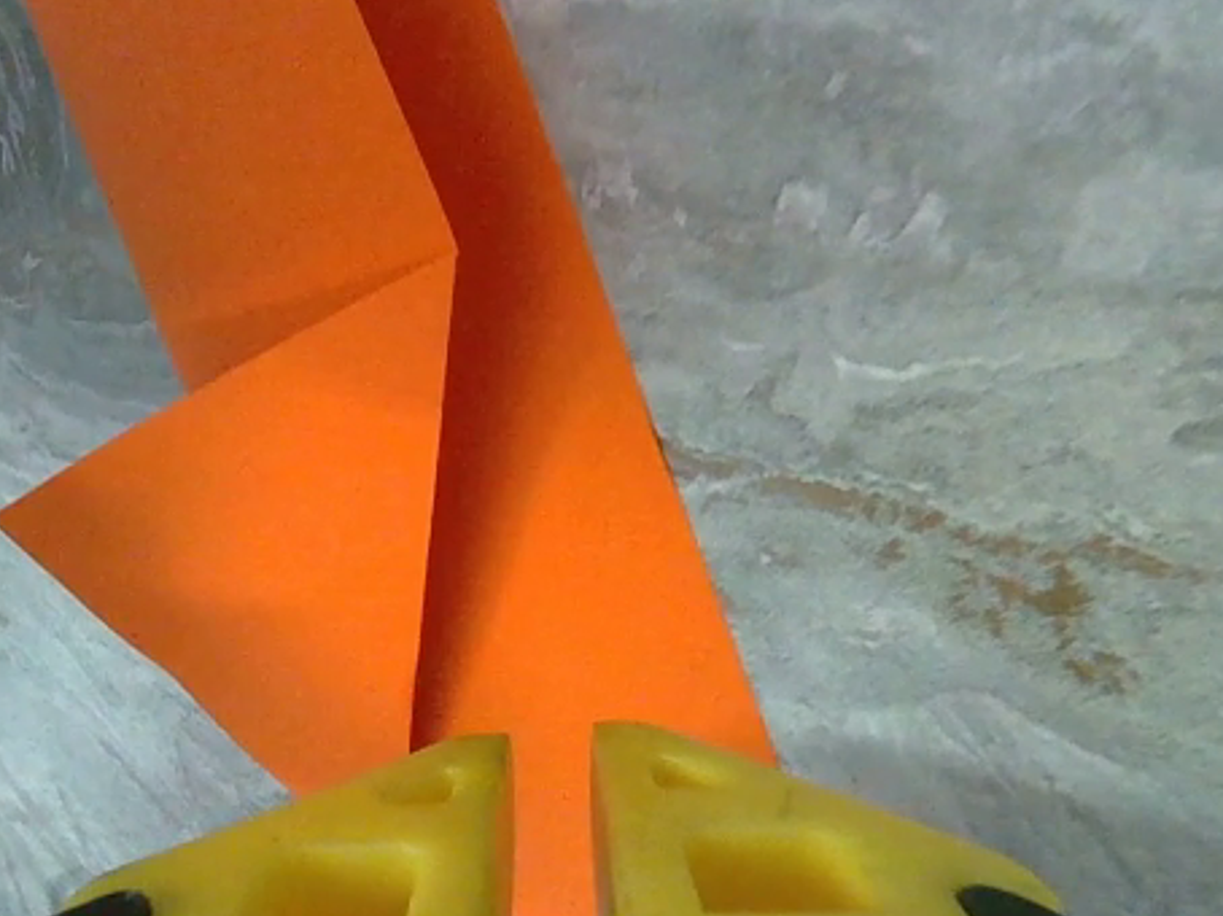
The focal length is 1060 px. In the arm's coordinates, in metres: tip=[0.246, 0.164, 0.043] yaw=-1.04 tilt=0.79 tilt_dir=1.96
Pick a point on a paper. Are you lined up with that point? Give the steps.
Paper: pixel (569, 515)
Where the gripper would land if it went straight down: (751, 639)
Error right in the image ≈ -0.025 m
Error up in the image ≈ 0.007 m
Image right, in the arm's axes = (cos(yaw), sin(yaw)) = (cos(-1.04), sin(-1.04)) = (0.506, -0.862)
Image up, in the arm's axes = (-sin(yaw), cos(yaw)) = (0.862, 0.506)
Move = error right × image right + error up × image up = -0.025 × (0.506, -0.862) + 0.007 × (0.862, 0.506) = (-0.007, 0.025) m
Goal = tip + move = (0.246, 0.164) + (-0.007, 0.025) = (0.239, 0.189) m
Length of the move = √((-0.007)² + 0.025²) = 0.026 m
Lined up (within 0.02 m)? 0.026 ≥ 0.02, so no
